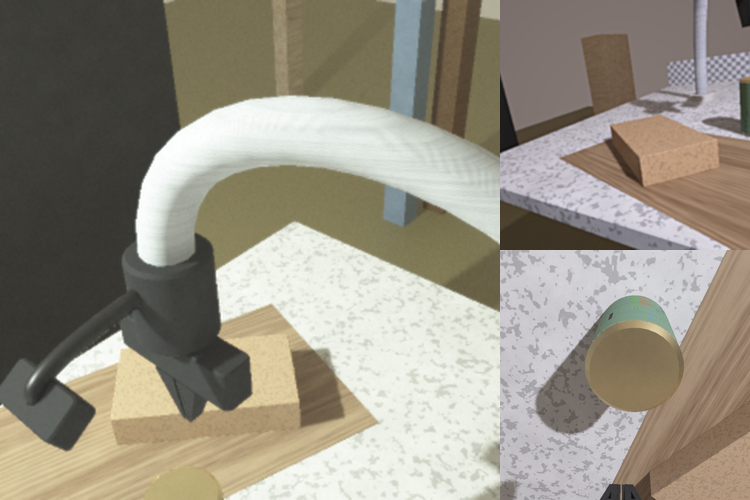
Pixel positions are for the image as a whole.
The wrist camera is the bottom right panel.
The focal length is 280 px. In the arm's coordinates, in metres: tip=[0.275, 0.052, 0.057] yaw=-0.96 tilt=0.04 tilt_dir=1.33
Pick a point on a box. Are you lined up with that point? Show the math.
Box: at (747, 459)
Where the gripper would land: (626, 398)
Error right in the picture ~ 0.142 m
Error up in the picture ~ -0.111 m
Picture right, in the arm's axes = (cos(yaw), sin(yaw)) = (cos(-0.96), sin(-0.96)) = (0.574, -0.819)
Picture up, in the arm's axes = (-sin(yaw), cos(yaw)) = (0.819, 0.574)
Move = error right * picture right + error up * picture up = 0.142 * (0.574, -0.819) + (-0.111) * (0.819, 0.574) = (-0.009, -0.180) m
New position = tip + move = (0.275, 0.052) + (-0.009, -0.180) = (0.266, -0.128) m
Distance to move = sqrt((-0.009)**2 + (-0.180)**2) = 0.180 m
Lined up (within 0.02 m)? 0.180 >= 0.02, so no
